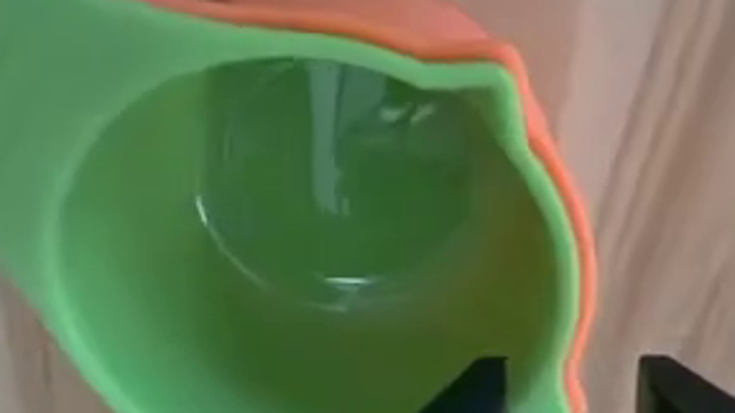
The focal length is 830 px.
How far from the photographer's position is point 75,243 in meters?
0.13

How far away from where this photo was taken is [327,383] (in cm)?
16.2

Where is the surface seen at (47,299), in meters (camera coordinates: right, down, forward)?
(-0.047, 0.014, 0.133)

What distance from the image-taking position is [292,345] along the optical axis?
0.551 feet

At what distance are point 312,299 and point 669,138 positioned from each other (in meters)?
0.08

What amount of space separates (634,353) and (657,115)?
6.3 centimetres

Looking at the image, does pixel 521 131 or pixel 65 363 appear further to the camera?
pixel 65 363

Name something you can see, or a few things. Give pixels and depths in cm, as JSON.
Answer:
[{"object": "green measuring cup", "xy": [284, 225], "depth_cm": 17.3}]

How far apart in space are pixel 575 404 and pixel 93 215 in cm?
8.3

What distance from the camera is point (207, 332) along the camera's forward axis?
161mm

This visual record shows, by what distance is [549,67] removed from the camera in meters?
0.17

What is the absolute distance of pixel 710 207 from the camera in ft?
0.58

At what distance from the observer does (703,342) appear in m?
0.19

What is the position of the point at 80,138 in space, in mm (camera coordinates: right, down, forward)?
(-38, -9, 119)

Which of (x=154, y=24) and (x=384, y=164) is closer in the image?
(x=154, y=24)

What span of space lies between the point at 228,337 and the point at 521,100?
80 mm

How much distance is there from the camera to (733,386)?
19.8 cm

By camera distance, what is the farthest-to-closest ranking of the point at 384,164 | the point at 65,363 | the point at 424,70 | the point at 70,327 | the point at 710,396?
1. the point at 65,363
2. the point at 384,164
3. the point at 70,327
4. the point at 424,70
5. the point at 710,396
